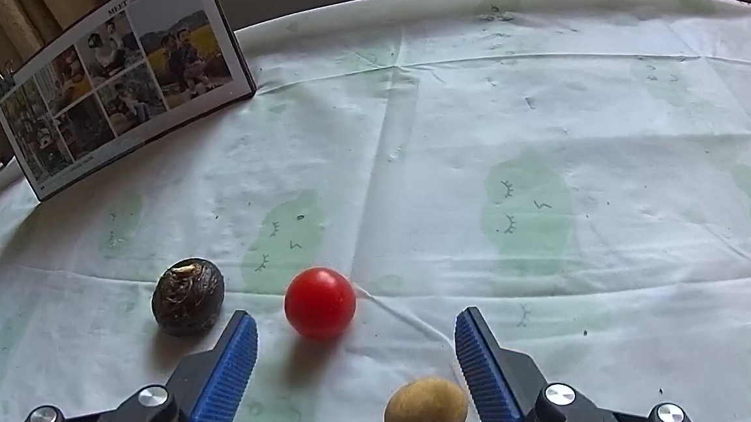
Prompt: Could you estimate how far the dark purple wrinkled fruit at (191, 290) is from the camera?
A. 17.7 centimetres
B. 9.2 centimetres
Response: A

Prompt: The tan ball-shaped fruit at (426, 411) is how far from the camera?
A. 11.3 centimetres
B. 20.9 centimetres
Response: A

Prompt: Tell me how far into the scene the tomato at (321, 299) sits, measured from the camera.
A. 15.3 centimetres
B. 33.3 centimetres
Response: A

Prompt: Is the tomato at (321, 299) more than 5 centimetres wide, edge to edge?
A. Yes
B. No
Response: B

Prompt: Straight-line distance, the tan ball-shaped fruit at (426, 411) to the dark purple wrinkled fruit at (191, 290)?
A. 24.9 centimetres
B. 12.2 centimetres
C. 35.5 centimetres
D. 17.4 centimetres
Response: B

